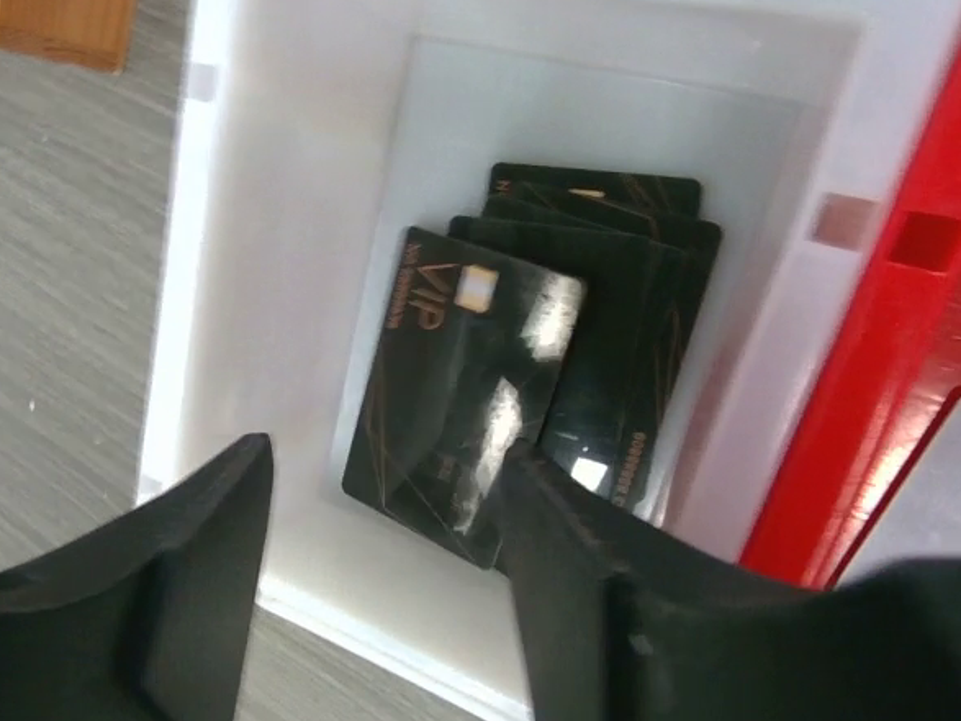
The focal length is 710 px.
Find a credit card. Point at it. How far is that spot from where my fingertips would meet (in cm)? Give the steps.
Where the fingertips would meet: at (381, 450), depth ~ 14.9 cm
Credit card: at (483, 307), depth ~ 18.9 cm
Forward = object depth - fingertip depth = 18.9 - 14.9 = 4.0 cm
Right of the fingertips ~ 2.6 cm
Down from the fingertips ~ -3.3 cm
Total distance = sqrt(forward**2 + right**2 + down**2) = sqrt(4.0**2 + 2.6**2 + (-3.3)**2) = 5.8 cm
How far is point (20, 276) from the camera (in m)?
0.275
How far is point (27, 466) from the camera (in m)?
0.296
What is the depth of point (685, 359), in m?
0.180
